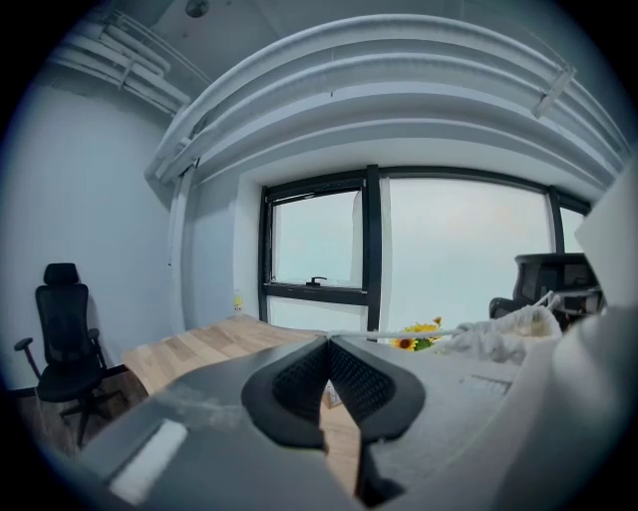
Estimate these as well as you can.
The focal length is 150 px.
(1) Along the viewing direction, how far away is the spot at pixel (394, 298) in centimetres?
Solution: 94.4
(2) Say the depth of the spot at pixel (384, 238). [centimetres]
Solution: 94.4
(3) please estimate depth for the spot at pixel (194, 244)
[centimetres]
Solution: 121.2
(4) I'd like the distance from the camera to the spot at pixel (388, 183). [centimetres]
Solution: 92.9
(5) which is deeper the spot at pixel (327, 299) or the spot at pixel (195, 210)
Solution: spot at pixel (195, 210)
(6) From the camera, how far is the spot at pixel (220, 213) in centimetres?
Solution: 105.8
